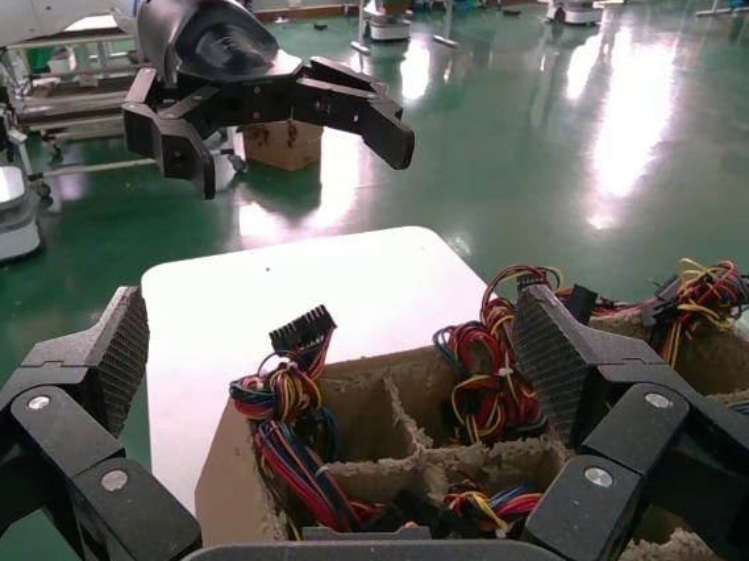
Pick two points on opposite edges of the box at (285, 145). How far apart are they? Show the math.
Real size ≈ 39.4 cm
Opposite edges: (244, 145), (320, 145)
Size in pixels = 320 - 244 = 76 px
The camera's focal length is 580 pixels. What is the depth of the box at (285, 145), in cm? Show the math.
Depth = focal length · real size / size in pixels = 580 · 39.4 / 76 = 300.7 cm
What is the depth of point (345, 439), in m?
0.439
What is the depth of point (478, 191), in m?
2.566
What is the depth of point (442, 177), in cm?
269.1
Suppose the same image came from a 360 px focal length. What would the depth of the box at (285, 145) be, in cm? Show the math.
Depth = focal length · real size / size in pixels = 360 · 39.4 / 76 = 186.6 cm
